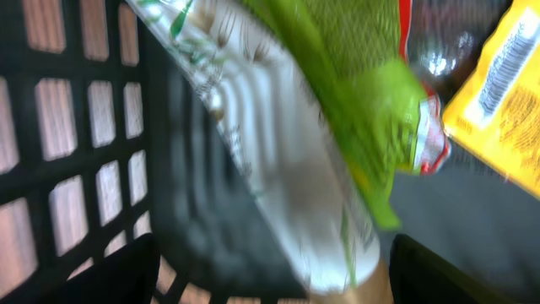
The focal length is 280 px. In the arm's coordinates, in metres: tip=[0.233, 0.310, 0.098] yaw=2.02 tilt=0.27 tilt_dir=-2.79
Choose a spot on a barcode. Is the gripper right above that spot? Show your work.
Barcode: pixel (520, 45)
Spot straight below the gripper: (266, 183)
Offset right in the picture ~ 0.109 m
Offset up in the picture ~ 0.076 m
Picture right, in the arm's axes = (cos(yaw), sin(yaw)) = (cos(2.02), sin(2.02)) = (-0.434, 0.901)
Picture up, in the arm's axes = (-sin(yaw), cos(yaw)) = (-0.901, -0.434)
Move = offset right * picture right + offset up * picture up = 0.109 * (-0.434, 0.901) + 0.076 * (-0.901, -0.434) = (-0.116, 0.065) m
New position = tip + move = (0.233, 0.310) + (-0.116, 0.065) = (0.117, 0.375) m
Length of the move = sqrt((-0.116)**2 + 0.065**2) = 0.133 m
Lined up (within 0.02 m)? 0.133 >= 0.02, so no
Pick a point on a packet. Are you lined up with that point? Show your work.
Packet: pixel (492, 113)
Spot straight below the gripper: (266, 183)
Offset right in the picture ~ 0.099 m
Offset up in the picture ~ 0.047 m
Picture right, in the arm's axes = (cos(yaw), sin(yaw)) = (cos(2.02), sin(2.02)) = (-0.434, 0.901)
Picture up, in the arm's axes = (-sin(yaw), cos(yaw)) = (-0.901, -0.434)
Move = offset right * picture right + offset up * picture up = 0.099 * (-0.434, 0.901) + 0.047 * (-0.901, -0.434) = (-0.085, 0.069) m
New position = tip + move = (0.233, 0.310) + (-0.085, 0.069) = (0.148, 0.379) m
Length of the move = sqrt((-0.085)**2 + 0.069**2) = 0.109 m
Lined up (within 0.02 m)? 0.109 >= 0.02, so no
